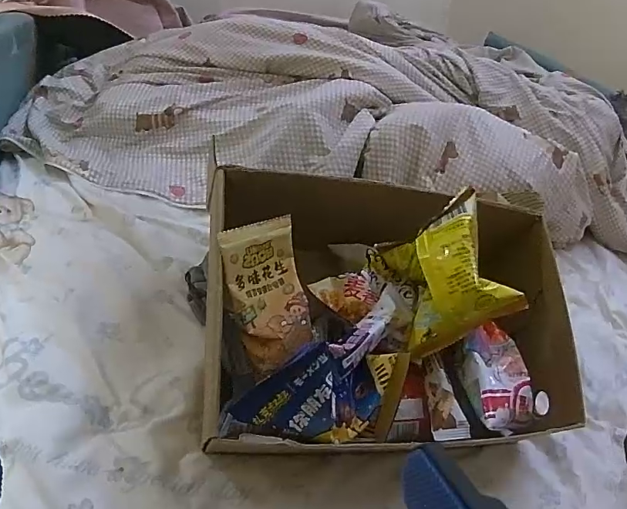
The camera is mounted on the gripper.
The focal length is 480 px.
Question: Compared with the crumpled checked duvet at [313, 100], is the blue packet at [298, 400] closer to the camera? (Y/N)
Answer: Y.

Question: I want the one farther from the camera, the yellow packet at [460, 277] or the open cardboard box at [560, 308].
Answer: open cardboard box

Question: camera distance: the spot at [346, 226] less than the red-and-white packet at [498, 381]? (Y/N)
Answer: N.

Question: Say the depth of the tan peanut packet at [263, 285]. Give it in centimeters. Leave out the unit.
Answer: 31.3

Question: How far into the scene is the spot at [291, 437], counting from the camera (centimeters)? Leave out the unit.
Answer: 27.7

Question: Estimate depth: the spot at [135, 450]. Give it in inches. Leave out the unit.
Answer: 11.6

